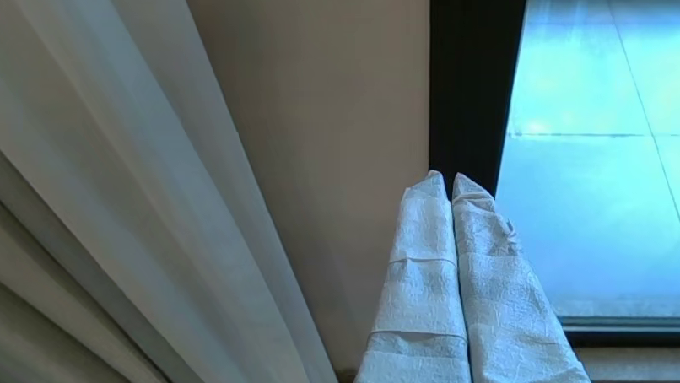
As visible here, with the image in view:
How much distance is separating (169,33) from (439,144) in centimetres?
42.3

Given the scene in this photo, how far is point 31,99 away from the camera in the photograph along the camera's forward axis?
15.54 inches

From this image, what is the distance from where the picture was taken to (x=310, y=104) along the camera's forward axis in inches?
23.99

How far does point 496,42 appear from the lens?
63.8 cm

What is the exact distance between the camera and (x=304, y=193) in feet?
2.38

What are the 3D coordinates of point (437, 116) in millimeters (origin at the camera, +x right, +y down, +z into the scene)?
(129, -95, 720)

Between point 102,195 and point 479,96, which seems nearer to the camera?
point 102,195

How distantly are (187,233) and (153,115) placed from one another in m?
0.13

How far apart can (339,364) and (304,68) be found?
0.76m

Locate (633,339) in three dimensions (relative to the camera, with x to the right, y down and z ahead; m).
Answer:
(0.688, 0.349, 1.195)

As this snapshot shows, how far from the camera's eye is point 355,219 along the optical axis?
761 mm

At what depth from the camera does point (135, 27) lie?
0.42 meters

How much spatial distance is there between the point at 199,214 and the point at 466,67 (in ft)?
1.18

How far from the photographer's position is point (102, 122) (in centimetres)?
41.5

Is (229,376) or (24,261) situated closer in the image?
(24,261)

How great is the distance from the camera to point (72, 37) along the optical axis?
1.245 ft
